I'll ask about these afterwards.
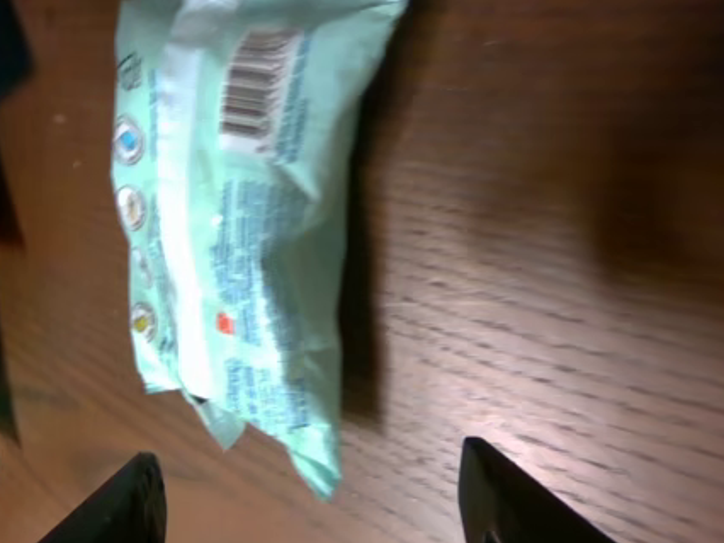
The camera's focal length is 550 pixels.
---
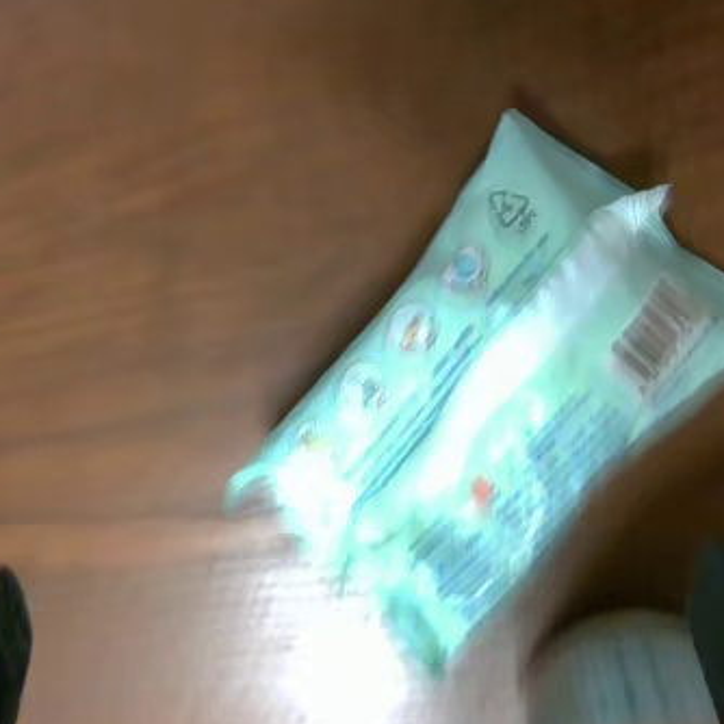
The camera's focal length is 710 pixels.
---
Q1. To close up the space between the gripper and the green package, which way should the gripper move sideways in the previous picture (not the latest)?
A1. left

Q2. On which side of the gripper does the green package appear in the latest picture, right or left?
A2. right

